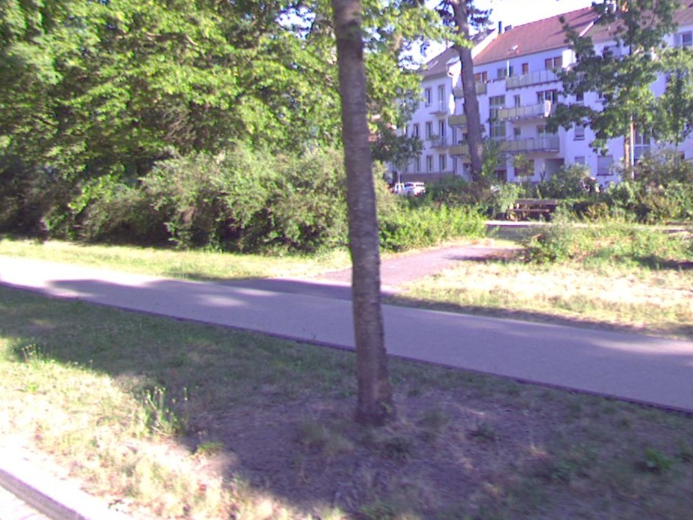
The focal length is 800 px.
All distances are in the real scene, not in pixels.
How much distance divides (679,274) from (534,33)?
65.6 metres

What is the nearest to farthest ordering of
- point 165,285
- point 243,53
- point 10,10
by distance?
point 10,10 < point 165,285 < point 243,53

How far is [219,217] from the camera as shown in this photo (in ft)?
56.1

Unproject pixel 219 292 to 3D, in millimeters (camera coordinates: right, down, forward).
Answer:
(-1639, 399, 11294)

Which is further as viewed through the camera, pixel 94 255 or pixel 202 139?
pixel 202 139

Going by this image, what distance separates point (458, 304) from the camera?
9.10 metres

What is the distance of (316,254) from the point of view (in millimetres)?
14593

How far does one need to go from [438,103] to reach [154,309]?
70.0 m

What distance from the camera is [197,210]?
1641 cm

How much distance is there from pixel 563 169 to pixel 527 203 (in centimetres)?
3297

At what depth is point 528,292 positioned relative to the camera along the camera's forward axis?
9.07 metres

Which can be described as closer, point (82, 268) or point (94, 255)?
point (82, 268)

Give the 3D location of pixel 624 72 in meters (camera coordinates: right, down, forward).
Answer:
(15.14, -9.90, 41.30)

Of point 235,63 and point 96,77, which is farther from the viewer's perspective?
point 235,63

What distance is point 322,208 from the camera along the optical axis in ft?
46.4

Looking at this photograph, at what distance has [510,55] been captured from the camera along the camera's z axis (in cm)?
6883

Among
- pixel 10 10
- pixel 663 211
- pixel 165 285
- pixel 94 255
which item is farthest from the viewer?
pixel 663 211

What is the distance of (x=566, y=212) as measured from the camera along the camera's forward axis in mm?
10581

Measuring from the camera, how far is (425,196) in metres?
35.7

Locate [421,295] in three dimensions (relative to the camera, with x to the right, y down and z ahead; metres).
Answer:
(0.95, 0.43, 10.03)

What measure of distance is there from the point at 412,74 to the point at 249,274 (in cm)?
1018

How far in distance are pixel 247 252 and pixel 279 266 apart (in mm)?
1962

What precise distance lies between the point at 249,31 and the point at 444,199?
16698 millimetres
